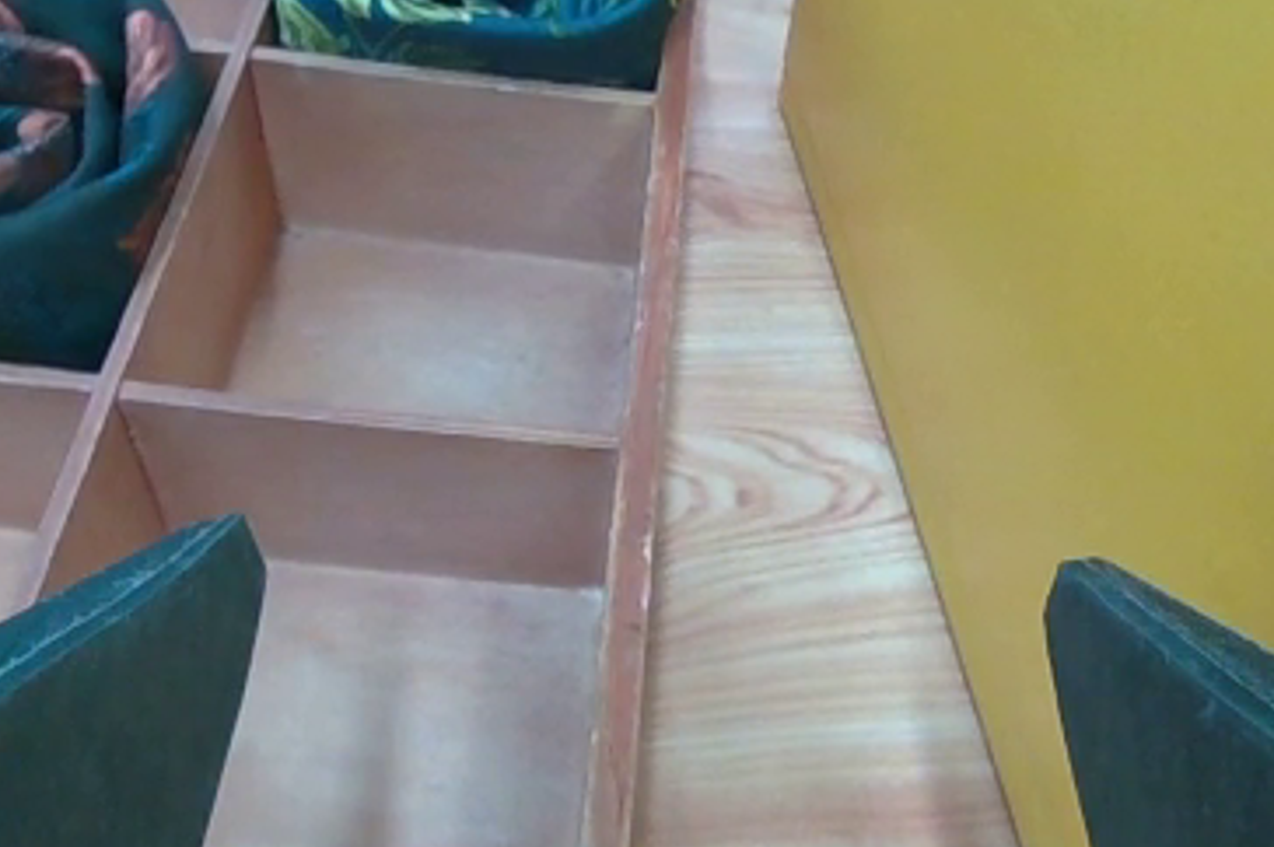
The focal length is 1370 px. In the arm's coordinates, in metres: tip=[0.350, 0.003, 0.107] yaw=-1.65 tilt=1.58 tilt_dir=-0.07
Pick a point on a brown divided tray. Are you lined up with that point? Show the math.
Brown divided tray: pixel (393, 351)
Spot straight below the gripper: (630, 770)
Gap right in the picture: about -0.052 m
Gap up in the picture: about 0.108 m
Picture right, in the arm's axes = (cos(yaw), sin(yaw)) = (cos(-1.65), sin(-1.65)) = (-0.079, -0.997)
Picture up, in the arm's axes = (-sin(yaw), cos(yaw)) = (0.997, -0.079)
Move = gap right * picture right + gap up * picture up = -0.052 * (-0.079, -0.997) + 0.108 * (0.997, -0.079) = (0.112, 0.043) m
Target = tip + move = (0.350, 0.003) + (0.112, 0.043) = (0.462, 0.046) m
Length of the move = sqrt(0.112^2 + 0.043^2) = 0.120 m
Lined up (within 0.02 m)? 0.120 >= 0.02, so no
